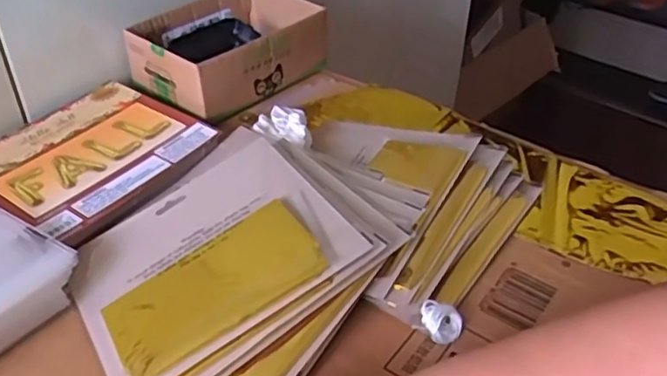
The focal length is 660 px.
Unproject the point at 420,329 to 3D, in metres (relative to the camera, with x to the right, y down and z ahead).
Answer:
(0.061, 0.099, 0.465)

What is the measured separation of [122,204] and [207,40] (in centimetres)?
26.4

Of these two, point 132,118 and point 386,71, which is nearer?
point 132,118

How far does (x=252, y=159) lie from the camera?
55.5 cm

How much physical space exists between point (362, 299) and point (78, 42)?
465mm

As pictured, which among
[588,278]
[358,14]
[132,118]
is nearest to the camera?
[588,278]

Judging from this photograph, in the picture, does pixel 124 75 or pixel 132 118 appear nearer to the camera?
pixel 132 118

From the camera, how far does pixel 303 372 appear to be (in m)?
0.44

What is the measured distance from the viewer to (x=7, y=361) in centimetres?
44.7

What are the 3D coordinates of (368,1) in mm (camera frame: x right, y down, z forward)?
(88, -474, 1682)

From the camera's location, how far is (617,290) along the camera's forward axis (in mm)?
521

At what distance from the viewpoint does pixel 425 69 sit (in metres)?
1.89

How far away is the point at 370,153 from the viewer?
0.60m

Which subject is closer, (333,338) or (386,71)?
(333,338)

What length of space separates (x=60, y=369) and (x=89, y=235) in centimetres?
11.9

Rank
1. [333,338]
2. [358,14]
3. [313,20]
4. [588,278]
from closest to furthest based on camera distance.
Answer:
1. [333,338]
2. [588,278]
3. [313,20]
4. [358,14]

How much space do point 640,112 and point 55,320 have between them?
8.048 feet

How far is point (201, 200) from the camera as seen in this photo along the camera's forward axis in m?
0.54

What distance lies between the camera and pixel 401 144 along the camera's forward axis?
1.982 ft

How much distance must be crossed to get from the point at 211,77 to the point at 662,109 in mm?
2286

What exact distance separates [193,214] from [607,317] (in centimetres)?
30.9

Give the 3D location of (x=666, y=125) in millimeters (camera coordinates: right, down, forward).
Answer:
(1214, -229, 2450)

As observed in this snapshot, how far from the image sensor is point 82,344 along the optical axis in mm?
458
